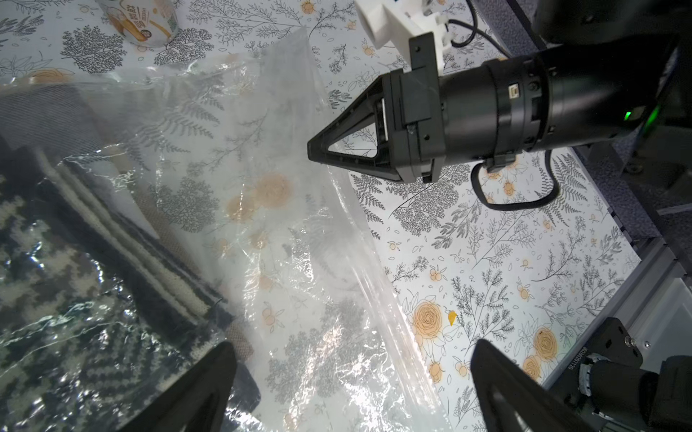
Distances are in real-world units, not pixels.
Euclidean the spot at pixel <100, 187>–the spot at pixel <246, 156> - 13 centimeters
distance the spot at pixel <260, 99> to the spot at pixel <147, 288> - 24 centimeters
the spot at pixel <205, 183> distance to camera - 27 centimeters
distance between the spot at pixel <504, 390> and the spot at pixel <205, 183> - 30 centimeters
